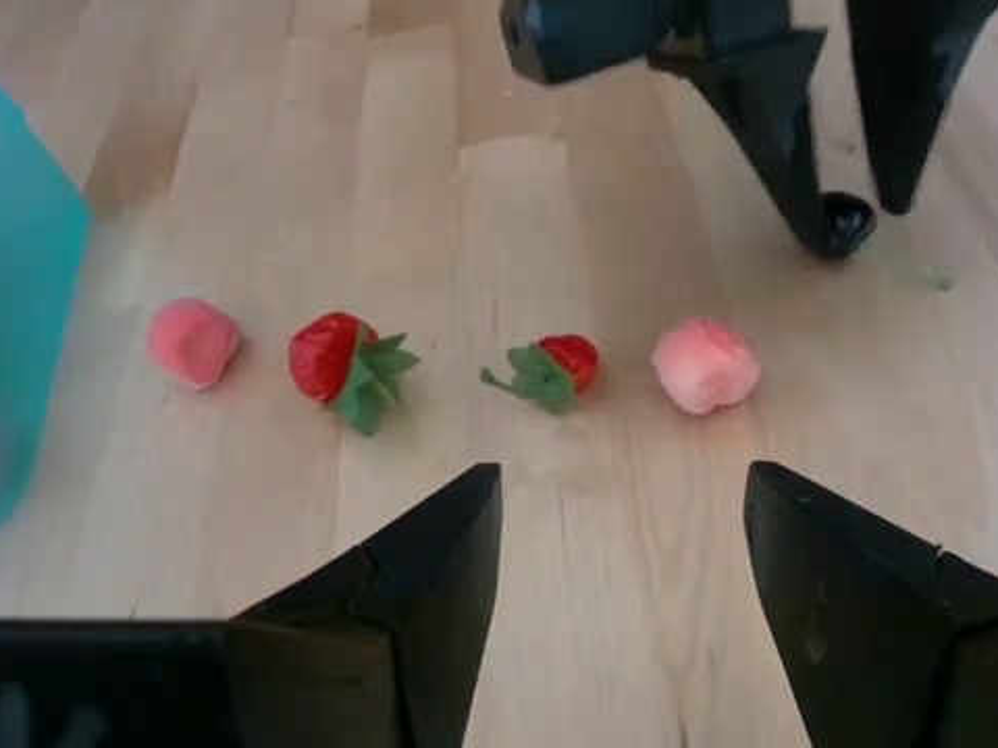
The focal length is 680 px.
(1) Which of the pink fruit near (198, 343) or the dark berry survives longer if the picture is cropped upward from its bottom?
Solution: The dark berry.
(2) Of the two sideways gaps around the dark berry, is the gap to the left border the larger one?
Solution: Yes.
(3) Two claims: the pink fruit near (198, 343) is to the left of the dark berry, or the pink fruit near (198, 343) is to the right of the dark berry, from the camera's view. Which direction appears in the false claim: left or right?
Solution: Right.
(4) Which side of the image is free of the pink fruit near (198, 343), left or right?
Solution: Right.
